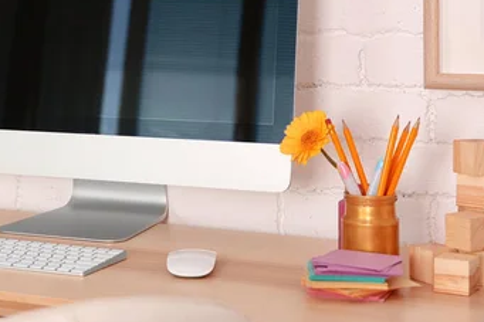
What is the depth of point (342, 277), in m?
1.441
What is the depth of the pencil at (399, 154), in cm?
160.6
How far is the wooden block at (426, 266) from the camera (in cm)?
152.7
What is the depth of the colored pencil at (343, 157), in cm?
162.0
